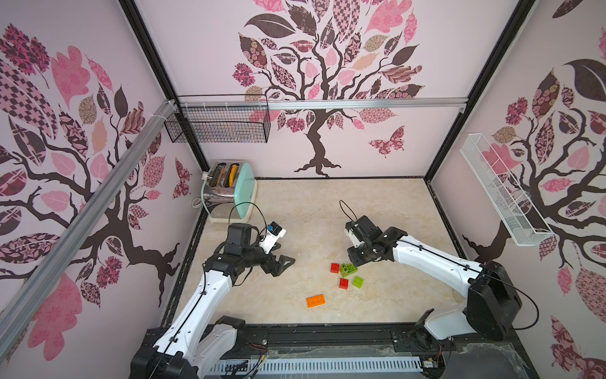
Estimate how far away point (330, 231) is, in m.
1.037
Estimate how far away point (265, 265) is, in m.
0.697
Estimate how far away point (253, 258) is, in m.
0.665
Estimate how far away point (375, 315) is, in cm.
80.9
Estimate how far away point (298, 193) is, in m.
1.178
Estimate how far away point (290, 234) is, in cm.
102.1
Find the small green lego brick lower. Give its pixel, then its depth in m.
(358, 282), 0.866 m
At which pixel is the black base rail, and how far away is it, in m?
(424, 339), 0.652 m
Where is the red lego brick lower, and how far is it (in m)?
(344, 283), 0.859 m
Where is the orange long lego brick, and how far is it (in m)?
(316, 300), 0.830 m
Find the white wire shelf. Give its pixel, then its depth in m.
(498, 188), 0.821 m
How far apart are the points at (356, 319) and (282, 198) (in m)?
0.632
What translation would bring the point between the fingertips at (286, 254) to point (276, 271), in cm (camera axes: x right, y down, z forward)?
-2.2, 2.8, -9.4
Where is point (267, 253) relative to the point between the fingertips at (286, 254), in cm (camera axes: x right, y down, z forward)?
-4.8, -2.5, -9.1
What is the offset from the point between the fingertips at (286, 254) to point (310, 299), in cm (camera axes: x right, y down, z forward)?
8.1, 18.0, 5.6
